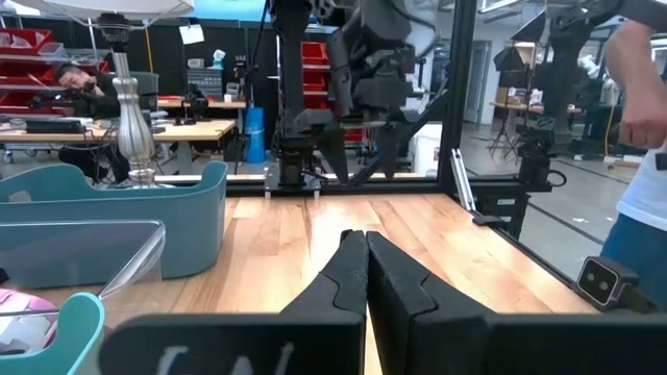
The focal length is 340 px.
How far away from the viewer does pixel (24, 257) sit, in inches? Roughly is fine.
15 in
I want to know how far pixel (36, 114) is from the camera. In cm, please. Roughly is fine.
225 cm
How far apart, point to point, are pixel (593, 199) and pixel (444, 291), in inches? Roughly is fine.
161 in
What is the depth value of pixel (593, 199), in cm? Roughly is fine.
329 cm
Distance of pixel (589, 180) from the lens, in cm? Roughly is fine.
393 cm
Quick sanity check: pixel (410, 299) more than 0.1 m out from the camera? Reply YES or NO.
NO
